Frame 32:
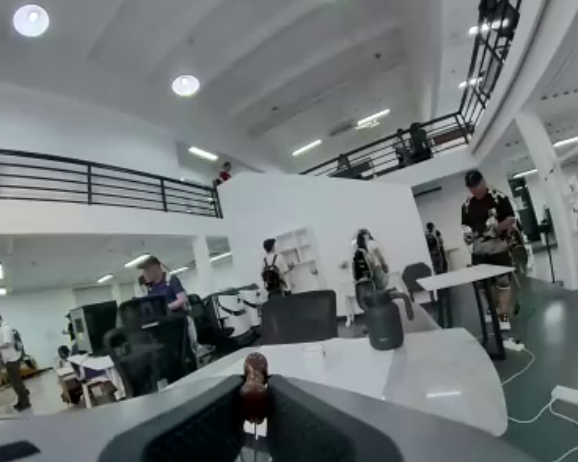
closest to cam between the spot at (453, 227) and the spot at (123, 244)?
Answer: the spot at (123, 244)
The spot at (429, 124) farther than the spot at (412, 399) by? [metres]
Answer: 4.42 meters
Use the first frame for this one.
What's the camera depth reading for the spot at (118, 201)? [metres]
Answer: 3.54 meters
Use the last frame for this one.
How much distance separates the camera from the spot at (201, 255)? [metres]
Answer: 4.59 meters
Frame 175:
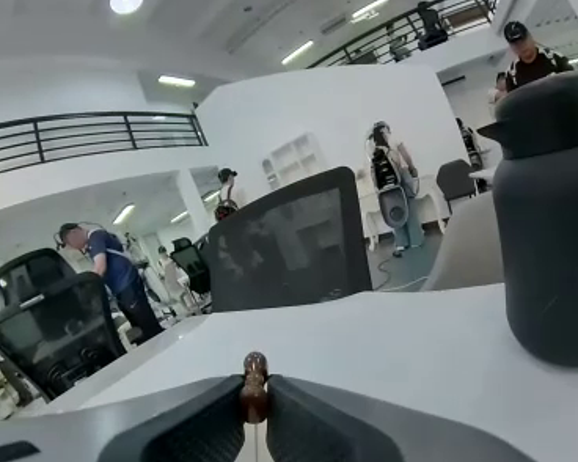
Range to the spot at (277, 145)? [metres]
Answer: 3.66 meters
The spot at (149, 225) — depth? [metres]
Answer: 4.83 meters
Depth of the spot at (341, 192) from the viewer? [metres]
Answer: 0.48 meters
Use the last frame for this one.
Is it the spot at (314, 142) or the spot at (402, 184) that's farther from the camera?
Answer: the spot at (314, 142)
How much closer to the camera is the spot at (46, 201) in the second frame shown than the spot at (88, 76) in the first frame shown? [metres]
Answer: 1.09 meters
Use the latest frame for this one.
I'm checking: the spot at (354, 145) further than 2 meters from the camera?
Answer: yes
